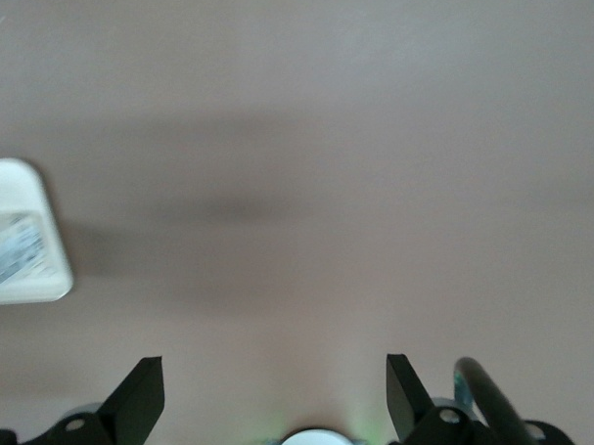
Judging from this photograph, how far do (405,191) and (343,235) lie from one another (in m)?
0.11

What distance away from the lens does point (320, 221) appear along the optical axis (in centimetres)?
54.0

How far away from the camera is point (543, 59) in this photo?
0.45 metres

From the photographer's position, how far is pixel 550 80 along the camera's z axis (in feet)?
1.52

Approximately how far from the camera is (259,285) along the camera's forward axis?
0.58 metres

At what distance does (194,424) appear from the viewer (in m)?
0.69

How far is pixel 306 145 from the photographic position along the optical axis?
1.646 feet

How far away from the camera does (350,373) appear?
0.64 m

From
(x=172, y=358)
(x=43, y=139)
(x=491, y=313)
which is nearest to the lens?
(x=43, y=139)

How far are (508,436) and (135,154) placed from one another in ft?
1.71

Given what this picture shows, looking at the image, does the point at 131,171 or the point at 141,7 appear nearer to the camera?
the point at 141,7

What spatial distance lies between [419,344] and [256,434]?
0.35 meters

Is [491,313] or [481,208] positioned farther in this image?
[491,313]

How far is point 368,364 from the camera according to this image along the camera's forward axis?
630mm

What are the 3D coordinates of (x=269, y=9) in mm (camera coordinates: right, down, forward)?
(-32, -252, 445)

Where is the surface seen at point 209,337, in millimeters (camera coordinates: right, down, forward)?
(-143, 189, 619)

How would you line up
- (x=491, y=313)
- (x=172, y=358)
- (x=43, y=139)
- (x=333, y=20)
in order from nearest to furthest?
1. (x=333, y=20)
2. (x=43, y=139)
3. (x=491, y=313)
4. (x=172, y=358)

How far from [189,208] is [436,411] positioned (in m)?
0.48

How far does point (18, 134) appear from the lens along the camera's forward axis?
50.7 centimetres

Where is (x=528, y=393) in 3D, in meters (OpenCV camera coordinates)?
(0.400, 0.296, 0.643)

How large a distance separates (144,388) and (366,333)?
0.52m

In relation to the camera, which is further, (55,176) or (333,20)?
(55,176)

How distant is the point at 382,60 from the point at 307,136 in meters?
0.13
